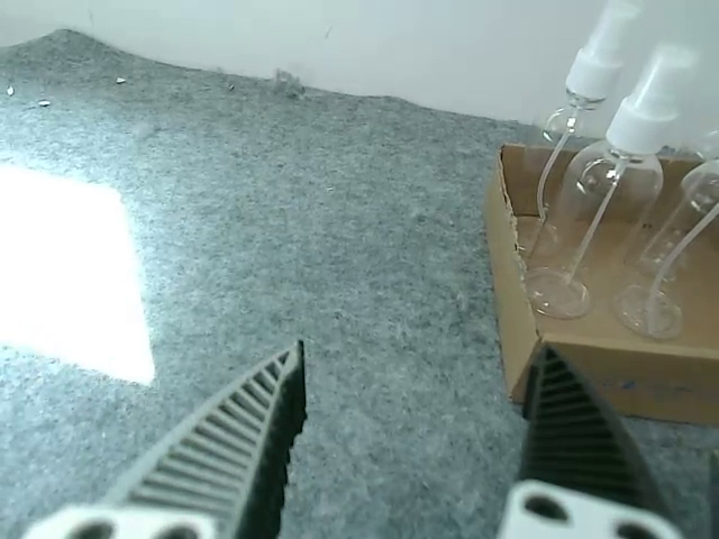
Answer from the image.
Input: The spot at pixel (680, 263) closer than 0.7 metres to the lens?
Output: Yep
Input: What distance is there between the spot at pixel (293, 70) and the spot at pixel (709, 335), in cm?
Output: 39.2 centimetres or so.
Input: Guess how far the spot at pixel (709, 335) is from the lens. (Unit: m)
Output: Close to 0.286 metres.
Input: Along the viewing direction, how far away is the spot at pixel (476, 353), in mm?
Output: Looks like 271 millimetres.
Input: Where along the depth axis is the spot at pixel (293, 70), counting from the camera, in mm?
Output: 477 millimetres, roughly.
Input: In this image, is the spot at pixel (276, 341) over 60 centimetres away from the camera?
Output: Nope
